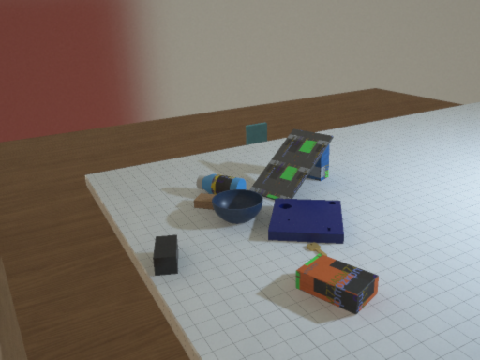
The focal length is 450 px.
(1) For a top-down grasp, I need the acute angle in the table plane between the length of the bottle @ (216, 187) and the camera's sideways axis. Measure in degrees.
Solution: 28°
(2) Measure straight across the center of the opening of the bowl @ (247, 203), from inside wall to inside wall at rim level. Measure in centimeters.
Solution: 8.9 centimetres
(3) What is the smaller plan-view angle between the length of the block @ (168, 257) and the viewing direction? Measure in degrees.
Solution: 6°
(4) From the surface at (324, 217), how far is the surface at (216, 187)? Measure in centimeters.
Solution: 23.9 centimetres
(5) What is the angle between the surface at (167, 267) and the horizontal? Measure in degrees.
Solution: 90°
